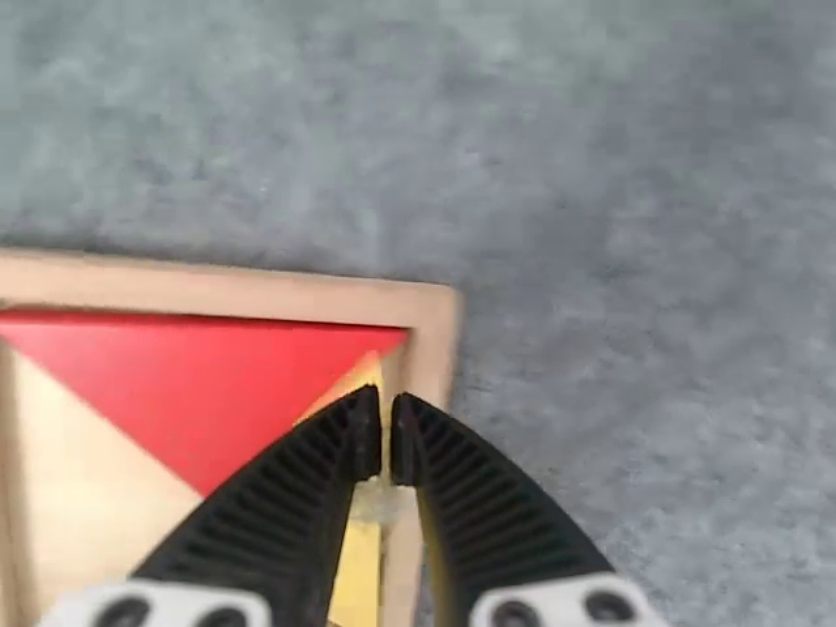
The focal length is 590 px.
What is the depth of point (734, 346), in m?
0.183
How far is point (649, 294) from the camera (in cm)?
17.4
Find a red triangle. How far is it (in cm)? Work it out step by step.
Location: (196, 379)
Edges: (194, 488), (203, 317)
Size in pixels = sqrt((203 - 194)^2 + (488 - 317)^2) = 171 px
Physical size ≈ 4.6 cm
Depth = focal length * physical size / size in pixels = 590 * 4.6 / 171 = 15.9 cm
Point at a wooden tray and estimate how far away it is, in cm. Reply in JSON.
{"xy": [235, 281], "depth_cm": 14.5}
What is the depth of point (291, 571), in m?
0.081
